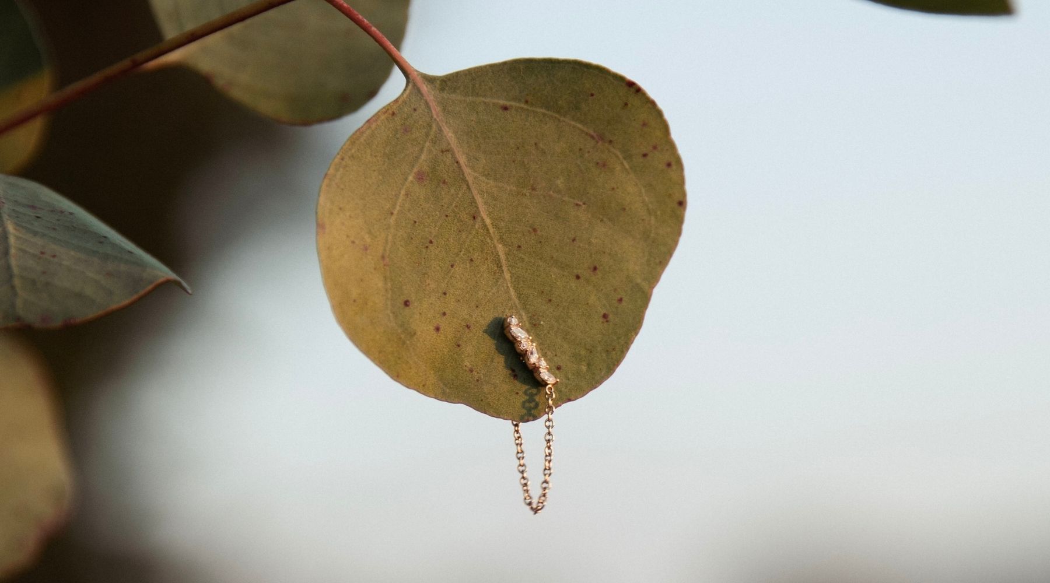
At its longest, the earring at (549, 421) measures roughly 1.0 in.
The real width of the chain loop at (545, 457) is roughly 0.2 in.
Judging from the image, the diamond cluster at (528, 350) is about 0.4 in long.
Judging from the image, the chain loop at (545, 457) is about 0.8 in long.
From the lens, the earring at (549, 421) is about 5.6 in away.
